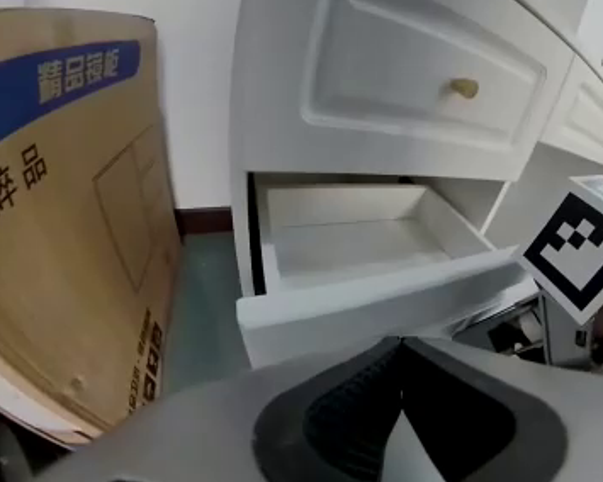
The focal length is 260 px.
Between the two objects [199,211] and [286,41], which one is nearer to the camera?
[286,41]

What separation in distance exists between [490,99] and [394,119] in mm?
122

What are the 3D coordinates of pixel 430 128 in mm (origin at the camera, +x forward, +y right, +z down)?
(219, 124, -115)

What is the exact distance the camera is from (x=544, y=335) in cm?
10.6

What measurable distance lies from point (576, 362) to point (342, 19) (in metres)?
0.28

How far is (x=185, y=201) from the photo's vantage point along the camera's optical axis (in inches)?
33.82

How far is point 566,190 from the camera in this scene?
93mm

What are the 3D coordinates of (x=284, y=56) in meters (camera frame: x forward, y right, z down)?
(0.169, -0.021, -0.133)

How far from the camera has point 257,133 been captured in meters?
0.20

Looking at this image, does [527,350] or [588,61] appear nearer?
[527,350]

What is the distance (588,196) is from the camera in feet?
0.26

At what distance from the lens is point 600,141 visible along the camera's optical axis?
261 mm

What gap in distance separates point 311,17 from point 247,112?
0.280 ft

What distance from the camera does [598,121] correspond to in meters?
0.23

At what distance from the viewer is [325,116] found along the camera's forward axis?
0.665 ft

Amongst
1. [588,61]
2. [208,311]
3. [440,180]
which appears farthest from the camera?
[208,311]

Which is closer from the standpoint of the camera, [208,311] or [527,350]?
[527,350]

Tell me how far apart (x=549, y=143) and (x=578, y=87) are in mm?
102

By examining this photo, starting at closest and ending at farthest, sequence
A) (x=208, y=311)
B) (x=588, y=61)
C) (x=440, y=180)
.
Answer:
(x=588, y=61), (x=440, y=180), (x=208, y=311)

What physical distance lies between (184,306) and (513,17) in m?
0.88

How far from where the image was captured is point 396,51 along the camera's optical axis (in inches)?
6.66

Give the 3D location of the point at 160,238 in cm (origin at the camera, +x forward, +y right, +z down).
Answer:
(69.3, -37.1, -0.2)

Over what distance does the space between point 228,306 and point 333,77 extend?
675mm
